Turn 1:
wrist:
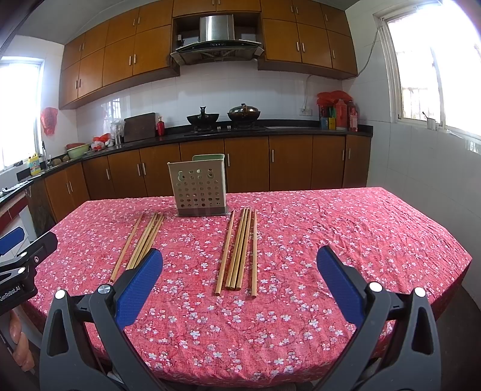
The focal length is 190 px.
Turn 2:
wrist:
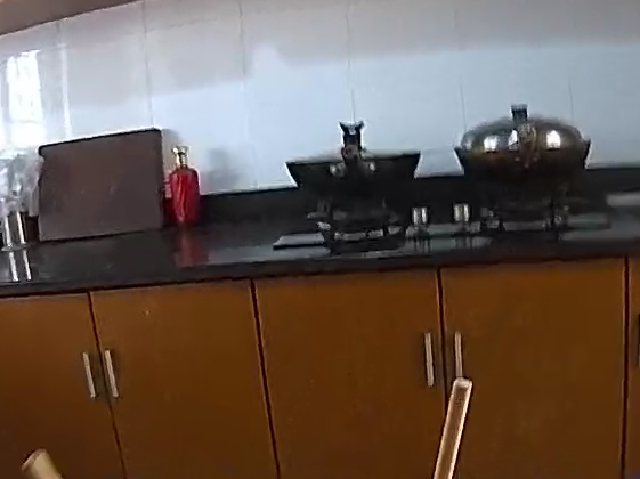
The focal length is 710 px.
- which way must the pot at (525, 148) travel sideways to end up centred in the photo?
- left
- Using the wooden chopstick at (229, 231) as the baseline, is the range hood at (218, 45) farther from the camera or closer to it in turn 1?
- farther
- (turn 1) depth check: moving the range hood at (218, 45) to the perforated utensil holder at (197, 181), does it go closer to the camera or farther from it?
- closer
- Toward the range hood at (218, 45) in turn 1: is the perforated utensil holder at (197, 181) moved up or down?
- up
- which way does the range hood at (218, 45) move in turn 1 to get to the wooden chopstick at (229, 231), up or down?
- down
